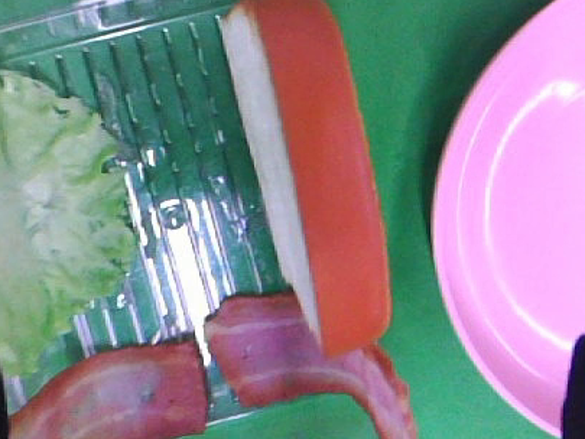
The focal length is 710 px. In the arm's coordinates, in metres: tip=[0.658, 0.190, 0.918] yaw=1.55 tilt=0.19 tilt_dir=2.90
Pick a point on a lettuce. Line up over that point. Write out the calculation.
Lettuce: pixel (18, 234)
Going straight down, the gripper lands at: (257, 198)
Gap right in the picture ≈ -0.095 m
Gap up in the picture ≈ -0.013 m
Picture right, in the arm's axes = (cos(yaw), sin(yaw)) = (cos(1.55), sin(1.55)) = (0.021, 1.000)
Picture up, in the arm's axes = (-sin(yaw), cos(yaw)) = (-1.000, 0.021)
Move = gap right * picture right + gap up * picture up = -0.095 * (0.021, 1.000) + (-0.013) * (-1.000, 0.021) = (0.011, -0.095) m
New position = tip + move = (0.658, 0.190) + (0.011, -0.095) = (0.669, 0.095) m
Length of the move = sqrt(0.011^2 + (-0.095)^2) = 0.096 m
Lined up before moving (within 0.02 m)? 0.096 >= 0.02, so no
